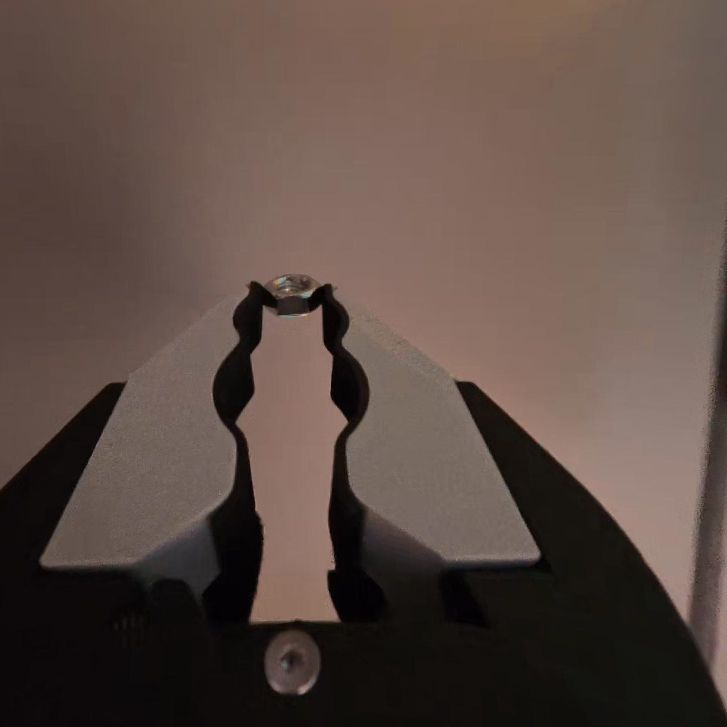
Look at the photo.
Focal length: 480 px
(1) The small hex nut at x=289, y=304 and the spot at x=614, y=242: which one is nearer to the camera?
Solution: The small hex nut at x=289, y=304
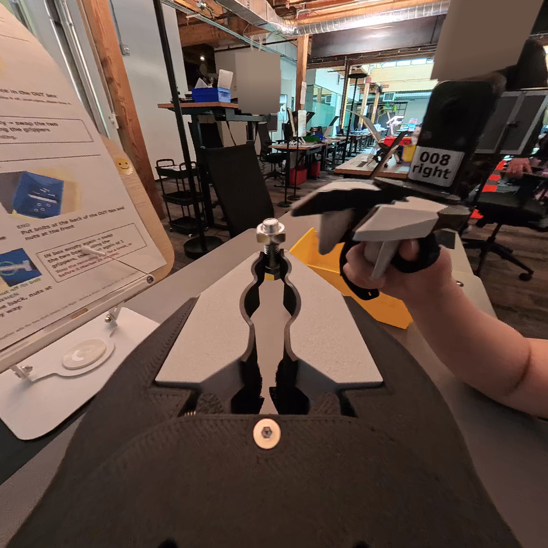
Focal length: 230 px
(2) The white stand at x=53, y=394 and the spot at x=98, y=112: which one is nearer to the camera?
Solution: The white stand at x=53, y=394
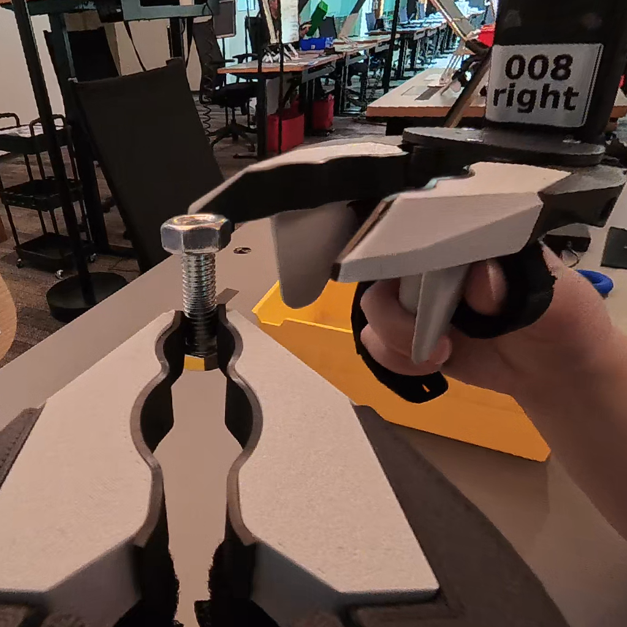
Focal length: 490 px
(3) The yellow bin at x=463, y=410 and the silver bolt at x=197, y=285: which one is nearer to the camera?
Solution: The silver bolt
